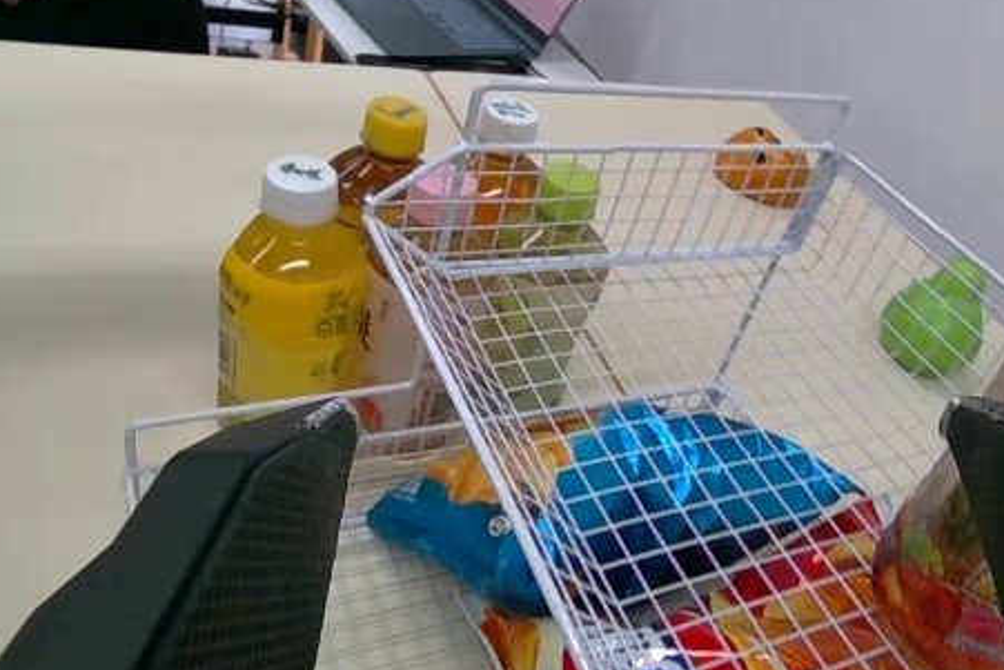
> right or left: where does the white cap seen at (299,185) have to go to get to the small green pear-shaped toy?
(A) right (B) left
(A) right
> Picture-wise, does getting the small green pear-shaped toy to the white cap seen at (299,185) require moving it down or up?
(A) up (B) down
(A) up
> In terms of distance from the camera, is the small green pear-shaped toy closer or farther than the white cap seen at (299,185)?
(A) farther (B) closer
(A) farther
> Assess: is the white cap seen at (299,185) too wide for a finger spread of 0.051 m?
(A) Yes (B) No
(B) No
